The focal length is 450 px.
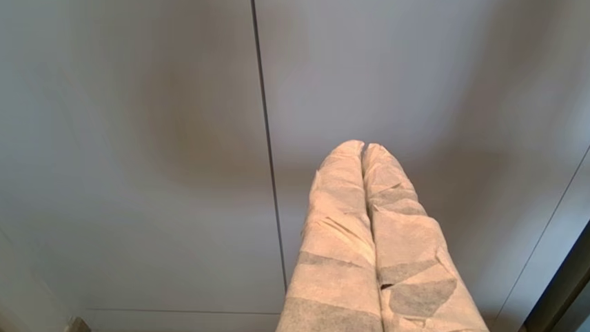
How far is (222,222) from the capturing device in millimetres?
788

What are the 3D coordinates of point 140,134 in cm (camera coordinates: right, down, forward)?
(-21.9, -4.4, 65.3)

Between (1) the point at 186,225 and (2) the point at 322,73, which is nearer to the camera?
(2) the point at 322,73

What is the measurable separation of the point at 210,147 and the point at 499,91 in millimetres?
403

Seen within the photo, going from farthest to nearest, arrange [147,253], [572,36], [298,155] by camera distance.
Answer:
[147,253] → [298,155] → [572,36]

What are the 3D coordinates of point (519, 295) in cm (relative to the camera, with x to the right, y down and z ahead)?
(46.8, 27.2, 91.9)

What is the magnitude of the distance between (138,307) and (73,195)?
37.7 centimetres

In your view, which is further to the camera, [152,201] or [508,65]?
[152,201]

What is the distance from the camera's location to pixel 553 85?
564mm

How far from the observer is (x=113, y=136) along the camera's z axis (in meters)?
0.656

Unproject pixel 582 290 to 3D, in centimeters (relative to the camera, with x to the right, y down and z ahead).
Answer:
(54.3, 23.5, 82.2)

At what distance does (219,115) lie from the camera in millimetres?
626

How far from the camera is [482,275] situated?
2.857ft

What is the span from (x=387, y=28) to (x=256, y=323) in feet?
2.512

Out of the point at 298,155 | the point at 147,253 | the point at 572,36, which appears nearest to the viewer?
the point at 572,36

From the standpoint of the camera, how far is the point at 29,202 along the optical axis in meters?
0.762

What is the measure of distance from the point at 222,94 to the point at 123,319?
0.702 metres

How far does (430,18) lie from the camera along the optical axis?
1.685 feet

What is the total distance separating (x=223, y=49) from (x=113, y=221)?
0.405 meters

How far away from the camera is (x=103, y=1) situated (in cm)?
51.8

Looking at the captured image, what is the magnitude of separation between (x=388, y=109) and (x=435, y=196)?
197 mm

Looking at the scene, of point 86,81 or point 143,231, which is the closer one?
point 86,81

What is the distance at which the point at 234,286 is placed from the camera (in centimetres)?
93.7
